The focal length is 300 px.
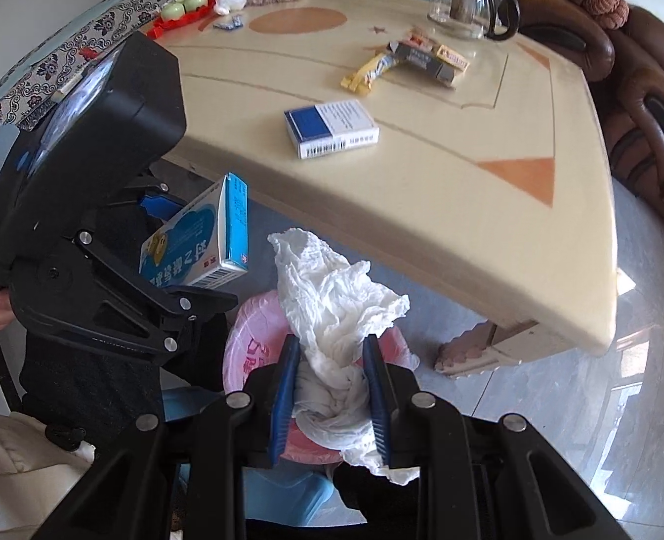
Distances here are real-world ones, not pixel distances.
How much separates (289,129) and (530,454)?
1.038 ft

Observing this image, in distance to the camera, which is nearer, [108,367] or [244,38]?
[108,367]

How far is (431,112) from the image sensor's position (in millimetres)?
323

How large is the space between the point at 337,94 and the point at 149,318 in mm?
335

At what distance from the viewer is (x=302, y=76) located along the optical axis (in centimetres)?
36.0

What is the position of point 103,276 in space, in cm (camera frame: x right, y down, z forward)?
(-10.5, 0.3, 11.1)

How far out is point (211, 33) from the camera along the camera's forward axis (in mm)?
469

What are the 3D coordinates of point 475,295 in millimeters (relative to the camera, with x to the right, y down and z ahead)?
(146, 26, 284)

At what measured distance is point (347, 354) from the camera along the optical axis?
118mm

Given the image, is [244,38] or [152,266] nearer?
[152,266]

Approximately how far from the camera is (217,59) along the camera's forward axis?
0.404 m

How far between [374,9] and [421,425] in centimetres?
78.0

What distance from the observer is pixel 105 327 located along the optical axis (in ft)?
0.327

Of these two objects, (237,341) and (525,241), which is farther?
(237,341)

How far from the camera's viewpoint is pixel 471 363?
477 millimetres

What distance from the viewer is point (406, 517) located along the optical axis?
239 millimetres

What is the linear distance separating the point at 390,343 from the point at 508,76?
496 mm

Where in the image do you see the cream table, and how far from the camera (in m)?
(458, 210), 0.263 m
